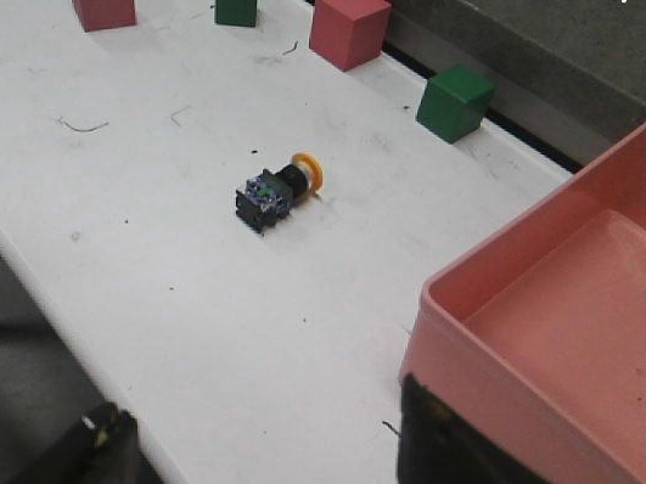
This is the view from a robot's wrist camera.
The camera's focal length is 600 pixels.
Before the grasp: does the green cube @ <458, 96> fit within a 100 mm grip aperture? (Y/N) Y
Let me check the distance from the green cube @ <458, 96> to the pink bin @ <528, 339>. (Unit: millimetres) roughly 248 mm
